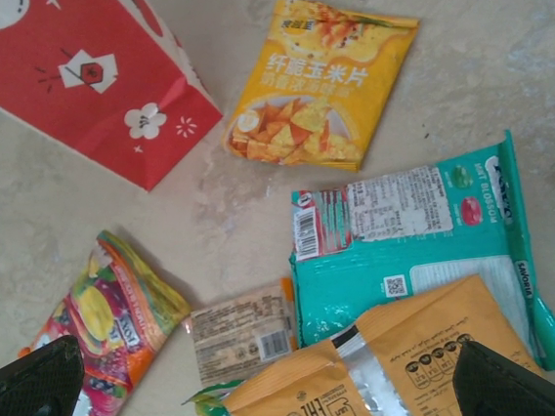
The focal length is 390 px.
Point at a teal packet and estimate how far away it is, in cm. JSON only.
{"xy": [381, 240], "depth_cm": 23.9}
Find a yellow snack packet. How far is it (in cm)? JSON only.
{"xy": [319, 87], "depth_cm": 31.6}
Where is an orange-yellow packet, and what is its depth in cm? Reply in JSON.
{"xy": [121, 312], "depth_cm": 32.2}
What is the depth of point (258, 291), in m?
0.294
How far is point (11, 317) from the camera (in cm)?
43.0
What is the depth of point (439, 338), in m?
0.198
